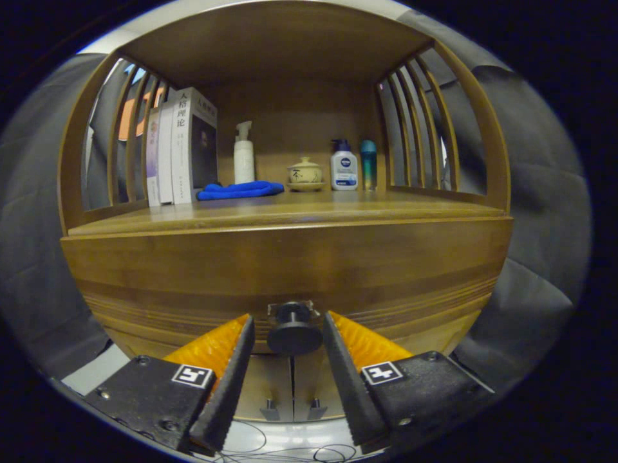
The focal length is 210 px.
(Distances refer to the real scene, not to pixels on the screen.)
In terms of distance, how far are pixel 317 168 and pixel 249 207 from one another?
0.25m

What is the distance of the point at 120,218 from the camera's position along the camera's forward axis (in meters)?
0.18

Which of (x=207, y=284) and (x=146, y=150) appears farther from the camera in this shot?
(x=146, y=150)

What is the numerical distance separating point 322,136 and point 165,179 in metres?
0.36

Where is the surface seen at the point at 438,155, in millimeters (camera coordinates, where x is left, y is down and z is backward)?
(-229, -149, -283)

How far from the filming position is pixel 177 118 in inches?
10.08

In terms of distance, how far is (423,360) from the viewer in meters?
0.07

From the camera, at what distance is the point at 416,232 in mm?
151

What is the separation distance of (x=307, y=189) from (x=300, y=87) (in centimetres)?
32.6

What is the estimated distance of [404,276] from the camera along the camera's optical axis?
0.16 m

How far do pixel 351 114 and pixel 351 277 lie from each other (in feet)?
1.56

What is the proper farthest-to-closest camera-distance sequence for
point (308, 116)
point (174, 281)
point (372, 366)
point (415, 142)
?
point (308, 116) > point (415, 142) > point (174, 281) > point (372, 366)

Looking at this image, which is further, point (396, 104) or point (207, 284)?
point (396, 104)

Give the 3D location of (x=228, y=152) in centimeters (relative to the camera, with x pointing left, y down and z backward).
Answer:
(18.0, -21.1, -42.0)

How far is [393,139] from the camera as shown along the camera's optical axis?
0.42 m

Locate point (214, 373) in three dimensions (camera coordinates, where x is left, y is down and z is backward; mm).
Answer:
(39, 73, -62)

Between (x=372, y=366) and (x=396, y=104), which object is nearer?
(x=372, y=366)

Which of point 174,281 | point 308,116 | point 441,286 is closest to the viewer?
point 174,281

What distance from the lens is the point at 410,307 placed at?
0.17 m

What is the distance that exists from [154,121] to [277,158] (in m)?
0.29

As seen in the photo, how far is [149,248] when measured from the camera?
0.13 meters

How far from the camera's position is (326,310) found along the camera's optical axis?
15.8 cm

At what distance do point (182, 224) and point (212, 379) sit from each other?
0.403 ft
